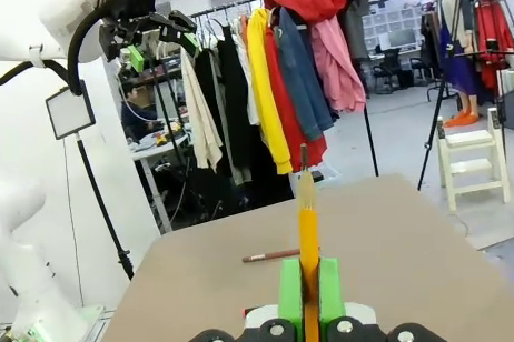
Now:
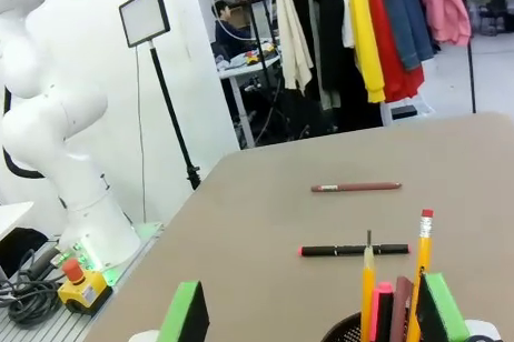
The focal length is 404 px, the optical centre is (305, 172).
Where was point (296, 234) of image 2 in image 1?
[236, 300]
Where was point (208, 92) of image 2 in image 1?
[126, 177]
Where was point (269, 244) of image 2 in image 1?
[216, 310]
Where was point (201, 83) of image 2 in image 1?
[119, 169]
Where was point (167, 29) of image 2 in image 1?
[93, 122]
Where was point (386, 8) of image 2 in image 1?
[287, 84]
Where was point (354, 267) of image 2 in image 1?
hidden
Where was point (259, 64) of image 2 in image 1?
[169, 145]
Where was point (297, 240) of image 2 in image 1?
[239, 305]
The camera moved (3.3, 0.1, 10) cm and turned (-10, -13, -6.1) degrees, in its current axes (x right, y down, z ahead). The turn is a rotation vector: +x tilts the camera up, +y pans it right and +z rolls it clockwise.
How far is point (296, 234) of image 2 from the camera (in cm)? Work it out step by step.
In image 1: (236, 300)
Lens distortion: too large to triangulate
Depth by eye ≈ 53.1 cm
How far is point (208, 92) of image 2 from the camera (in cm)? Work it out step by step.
In image 1: (126, 177)
Lens distortion: too large to triangulate
Depth by eye ≈ 197.1 cm
